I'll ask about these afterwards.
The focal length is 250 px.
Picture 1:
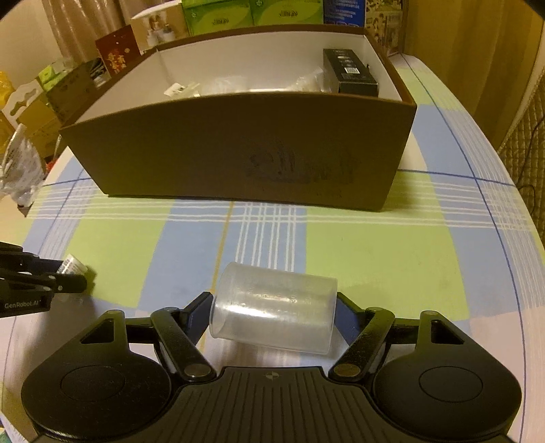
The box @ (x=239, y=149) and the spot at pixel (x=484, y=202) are 28 centimetres apart.
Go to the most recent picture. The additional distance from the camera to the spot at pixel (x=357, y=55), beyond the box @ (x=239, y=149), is 9 centimetres.
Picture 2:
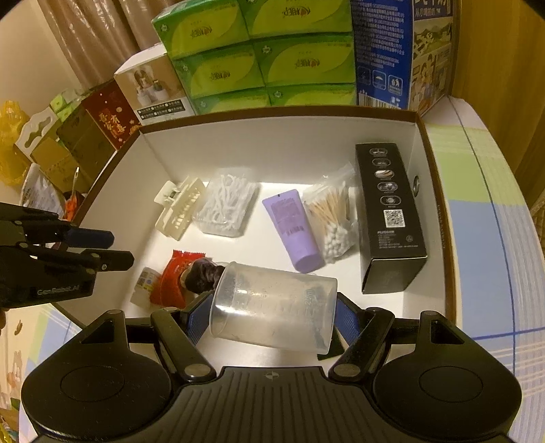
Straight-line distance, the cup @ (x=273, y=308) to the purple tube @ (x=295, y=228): 15 centimetres.
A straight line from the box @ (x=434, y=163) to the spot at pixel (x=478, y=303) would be 16 centimetres long.
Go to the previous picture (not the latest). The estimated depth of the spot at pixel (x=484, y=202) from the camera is 22 centimetres.
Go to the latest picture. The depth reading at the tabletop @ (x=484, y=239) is 23 centimetres.
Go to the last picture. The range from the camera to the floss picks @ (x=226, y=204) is 30 centimetres.
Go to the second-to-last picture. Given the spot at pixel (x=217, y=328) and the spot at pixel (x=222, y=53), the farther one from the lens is the spot at pixel (x=222, y=53).
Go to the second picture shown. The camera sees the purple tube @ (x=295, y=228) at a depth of 26 centimetres.
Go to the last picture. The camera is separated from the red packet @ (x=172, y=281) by 26 centimetres.
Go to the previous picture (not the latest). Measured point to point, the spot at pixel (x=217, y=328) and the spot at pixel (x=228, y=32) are 39 centimetres apart.
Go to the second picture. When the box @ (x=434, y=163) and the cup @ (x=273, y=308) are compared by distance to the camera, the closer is the cup.
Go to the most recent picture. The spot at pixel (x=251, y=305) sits 12 centimetres from the camera.
